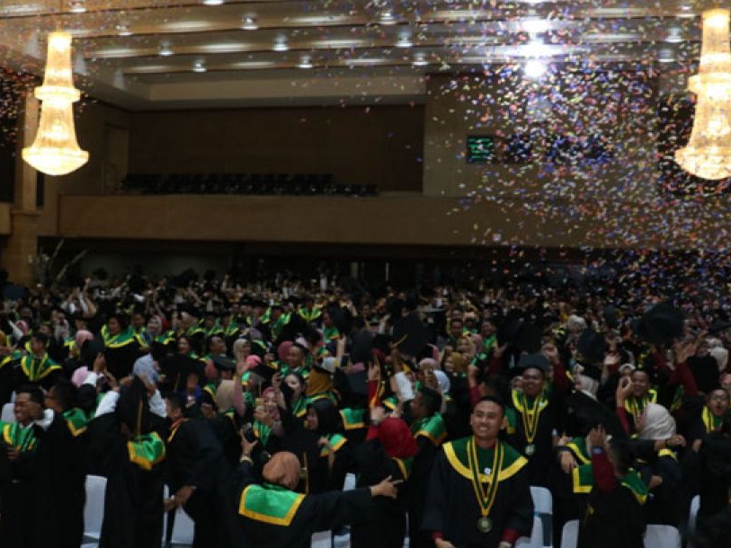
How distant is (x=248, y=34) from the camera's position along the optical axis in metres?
17.6

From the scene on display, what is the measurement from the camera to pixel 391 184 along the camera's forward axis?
25301 mm

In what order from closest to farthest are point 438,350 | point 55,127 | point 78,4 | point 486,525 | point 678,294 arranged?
1. point 486,525
2. point 438,350
3. point 55,127
4. point 78,4
5. point 678,294

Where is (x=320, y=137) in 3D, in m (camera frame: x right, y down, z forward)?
(-1.38, -4.19, 25.70)

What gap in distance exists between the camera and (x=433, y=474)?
13.7 ft

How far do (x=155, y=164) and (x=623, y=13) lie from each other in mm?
16735

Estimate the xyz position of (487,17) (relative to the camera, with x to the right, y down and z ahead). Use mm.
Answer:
(2227, -4672, 15177)

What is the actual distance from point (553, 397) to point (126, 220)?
19228 millimetres

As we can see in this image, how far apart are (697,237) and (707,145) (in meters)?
9.46

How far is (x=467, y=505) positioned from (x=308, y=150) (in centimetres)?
2239

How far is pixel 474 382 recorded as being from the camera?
6482 mm

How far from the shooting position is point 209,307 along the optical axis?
13.4m

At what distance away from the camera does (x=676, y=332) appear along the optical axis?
6.58m

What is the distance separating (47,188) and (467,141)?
1156cm

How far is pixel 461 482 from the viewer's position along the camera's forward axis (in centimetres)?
412

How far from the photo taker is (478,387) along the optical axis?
614 cm

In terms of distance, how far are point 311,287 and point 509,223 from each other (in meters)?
5.38

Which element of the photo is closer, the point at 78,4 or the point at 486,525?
the point at 486,525

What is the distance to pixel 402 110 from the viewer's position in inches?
979

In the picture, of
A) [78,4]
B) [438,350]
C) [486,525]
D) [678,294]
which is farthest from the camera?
[678,294]

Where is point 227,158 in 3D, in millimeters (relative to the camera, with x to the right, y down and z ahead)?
(-4354, -3636, 26354)

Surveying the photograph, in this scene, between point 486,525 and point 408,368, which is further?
point 408,368

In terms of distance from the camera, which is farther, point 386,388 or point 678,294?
point 678,294
